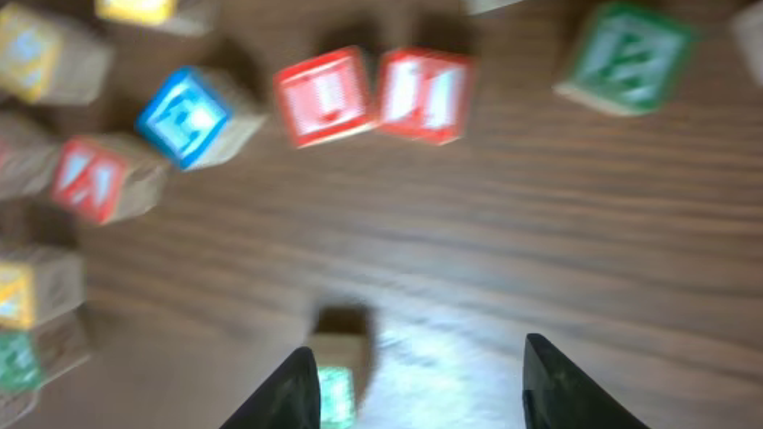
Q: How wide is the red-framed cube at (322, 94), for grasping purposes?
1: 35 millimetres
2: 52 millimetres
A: 1: 35 millimetres
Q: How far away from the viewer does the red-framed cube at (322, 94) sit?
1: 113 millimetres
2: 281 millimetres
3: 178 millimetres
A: 3: 178 millimetres
